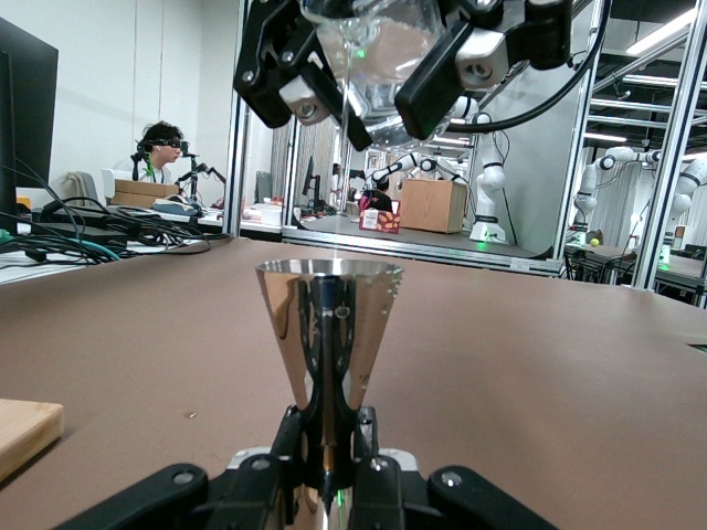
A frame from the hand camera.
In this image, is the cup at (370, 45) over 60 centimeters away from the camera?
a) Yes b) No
b) No
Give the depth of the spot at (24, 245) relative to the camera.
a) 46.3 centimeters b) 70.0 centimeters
b) 70.0 centimeters
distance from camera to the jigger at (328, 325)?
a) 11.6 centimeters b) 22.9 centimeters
a) 11.6 centimeters
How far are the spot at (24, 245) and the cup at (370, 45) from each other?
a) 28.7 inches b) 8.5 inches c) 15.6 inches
a) 28.7 inches
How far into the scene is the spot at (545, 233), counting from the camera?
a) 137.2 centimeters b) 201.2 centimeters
b) 201.2 centimeters
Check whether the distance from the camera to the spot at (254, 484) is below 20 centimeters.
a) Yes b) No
a) Yes
